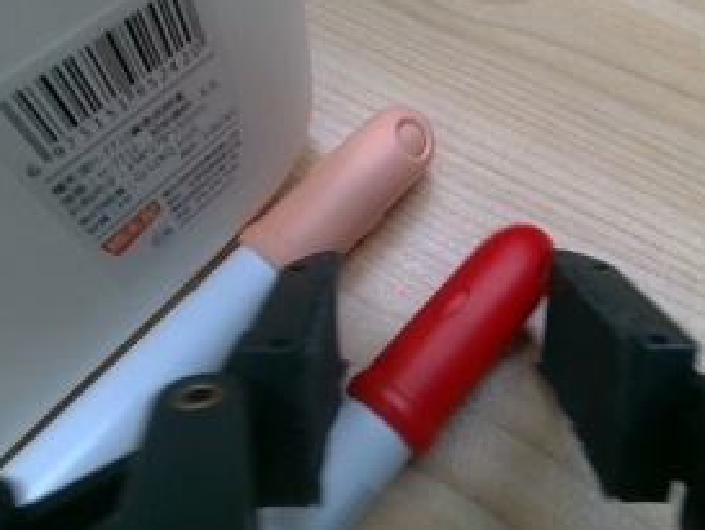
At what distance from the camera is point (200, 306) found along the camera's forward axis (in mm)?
100

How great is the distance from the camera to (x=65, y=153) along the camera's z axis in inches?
2.56

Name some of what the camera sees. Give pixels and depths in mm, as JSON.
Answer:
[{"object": "pink cap", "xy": [349, 190], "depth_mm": 108}, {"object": "red cap", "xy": [458, 316], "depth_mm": 86}]

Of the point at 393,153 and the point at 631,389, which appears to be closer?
the point at 631,389

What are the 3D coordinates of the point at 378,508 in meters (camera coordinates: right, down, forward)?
(0.005, 0.042, 0.098)

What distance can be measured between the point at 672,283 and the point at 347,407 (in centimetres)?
7.6

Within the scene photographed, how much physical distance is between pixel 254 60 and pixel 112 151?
0.024 m

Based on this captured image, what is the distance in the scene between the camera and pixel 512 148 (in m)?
0.129

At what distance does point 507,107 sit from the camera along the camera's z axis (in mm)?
134

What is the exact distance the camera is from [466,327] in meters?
0.085

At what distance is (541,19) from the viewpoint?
0.482 feet

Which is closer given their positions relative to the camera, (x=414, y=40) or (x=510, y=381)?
(x=510, y=381)

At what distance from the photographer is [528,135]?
5.13 inches

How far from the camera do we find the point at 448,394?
0.083 m

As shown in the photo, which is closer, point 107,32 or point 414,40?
point 107,32

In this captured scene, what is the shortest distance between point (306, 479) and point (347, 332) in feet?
0.151

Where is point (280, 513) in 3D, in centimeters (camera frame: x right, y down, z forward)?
(-0.9, 3.2, 7.4)

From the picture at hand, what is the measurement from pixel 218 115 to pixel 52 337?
0.128 feet
